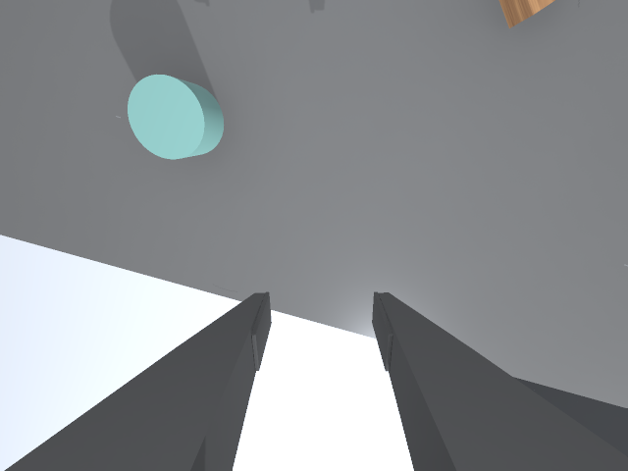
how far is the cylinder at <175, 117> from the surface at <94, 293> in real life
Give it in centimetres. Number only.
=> 14.9
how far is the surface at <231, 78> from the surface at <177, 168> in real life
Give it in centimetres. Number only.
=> 5.8
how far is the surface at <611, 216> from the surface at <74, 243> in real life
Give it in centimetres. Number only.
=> 32.2
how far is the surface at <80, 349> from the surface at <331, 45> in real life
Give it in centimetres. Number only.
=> 27.4
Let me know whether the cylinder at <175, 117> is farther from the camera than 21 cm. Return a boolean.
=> False
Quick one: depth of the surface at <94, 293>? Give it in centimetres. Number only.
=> 20.0
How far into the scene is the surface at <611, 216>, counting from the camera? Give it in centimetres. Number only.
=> 15.5
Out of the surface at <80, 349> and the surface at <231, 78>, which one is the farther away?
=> surface at <80, 349>
